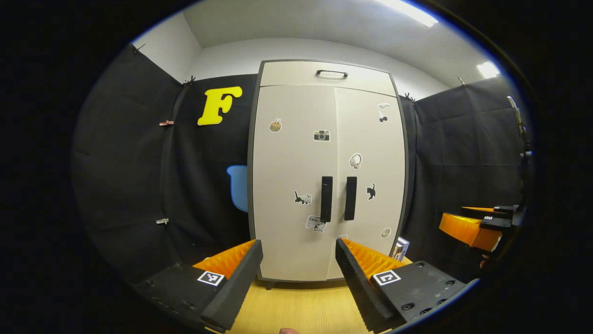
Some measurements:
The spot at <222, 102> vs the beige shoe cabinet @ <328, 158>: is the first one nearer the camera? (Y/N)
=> N.
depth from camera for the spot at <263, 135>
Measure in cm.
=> 44.0 centimetres.
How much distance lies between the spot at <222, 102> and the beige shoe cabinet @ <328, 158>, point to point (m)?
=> 0.871 metres.
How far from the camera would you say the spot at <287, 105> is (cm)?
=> 44.8 centimetres.
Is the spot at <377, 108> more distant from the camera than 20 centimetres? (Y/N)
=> Y.
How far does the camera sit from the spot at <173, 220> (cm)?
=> 71.9 centimetres.
